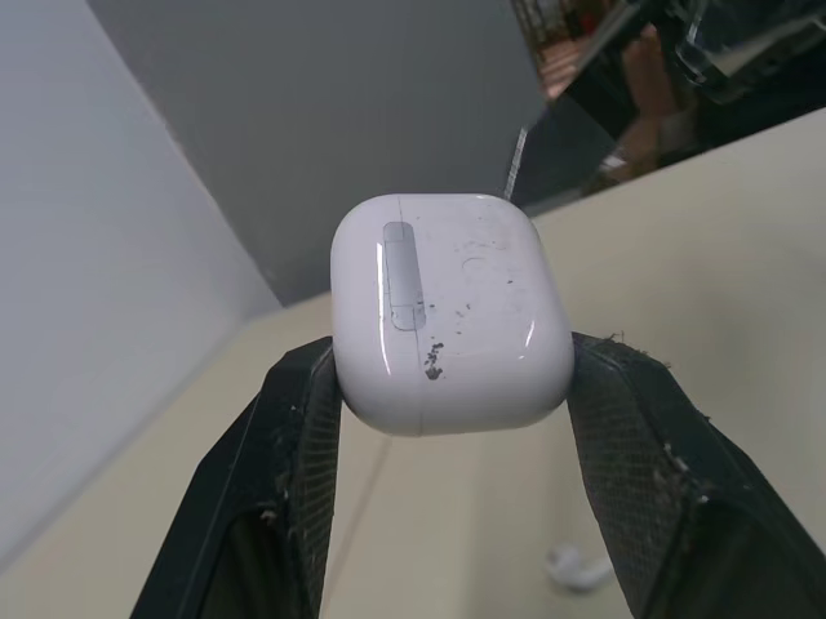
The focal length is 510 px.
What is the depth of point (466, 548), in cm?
23.6
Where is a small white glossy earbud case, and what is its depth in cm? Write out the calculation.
Pixel: (452, 332)
Edges: (334, 317), (563, 310)
Span in pixels = √((563 − 334)² + (317 − 310)²) = 229 px
Real span ≈ 4.1 cm
Distance = focal length × real span / span in pixels = 510 × 4.1 / 229 = 9.1 cm
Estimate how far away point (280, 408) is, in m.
0.073
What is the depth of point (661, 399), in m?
0.070
